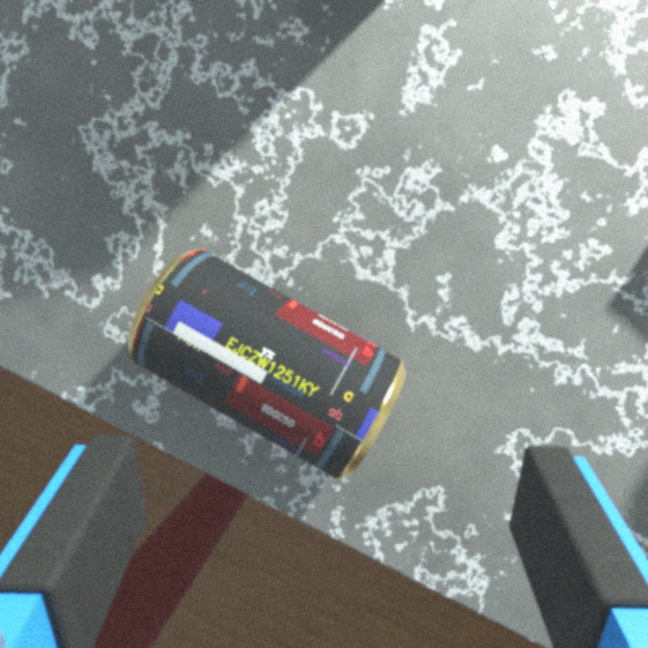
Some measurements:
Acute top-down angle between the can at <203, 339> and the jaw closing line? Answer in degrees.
Approximately 27°

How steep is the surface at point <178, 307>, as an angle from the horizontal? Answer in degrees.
Approximately 19°

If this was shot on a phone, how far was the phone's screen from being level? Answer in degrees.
Approximately 11°

